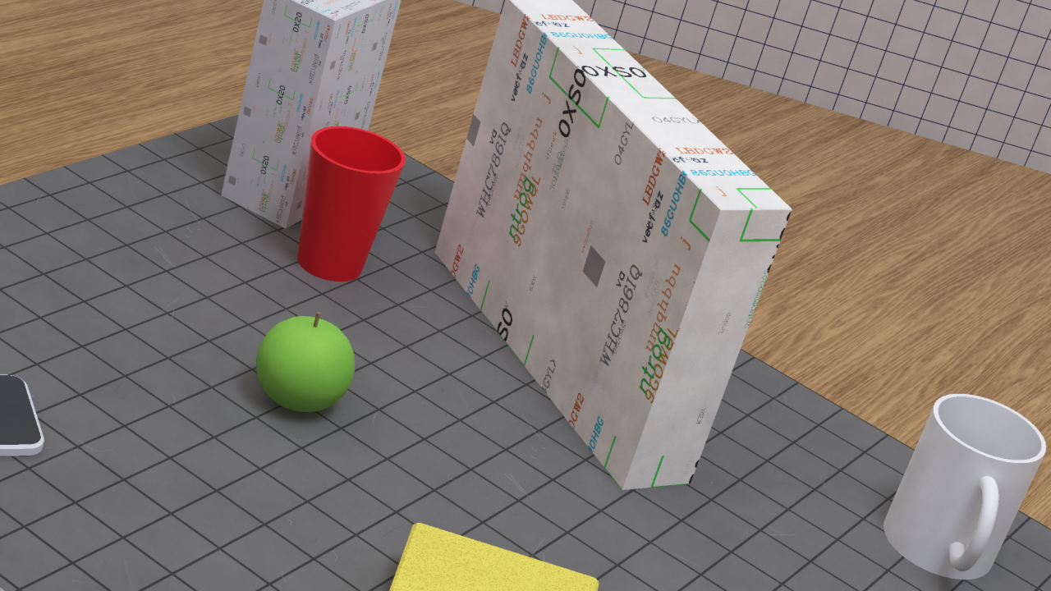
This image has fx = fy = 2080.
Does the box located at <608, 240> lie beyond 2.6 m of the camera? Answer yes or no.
no
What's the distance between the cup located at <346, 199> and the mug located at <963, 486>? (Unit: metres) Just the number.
0.46
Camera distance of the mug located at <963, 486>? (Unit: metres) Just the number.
1.32
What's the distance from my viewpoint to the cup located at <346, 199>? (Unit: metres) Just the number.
1.43
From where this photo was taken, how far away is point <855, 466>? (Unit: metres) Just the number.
1.45
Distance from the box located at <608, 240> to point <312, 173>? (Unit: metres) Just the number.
0.23
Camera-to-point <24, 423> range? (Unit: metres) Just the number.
1.22
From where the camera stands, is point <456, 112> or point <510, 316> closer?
point <510, 316>
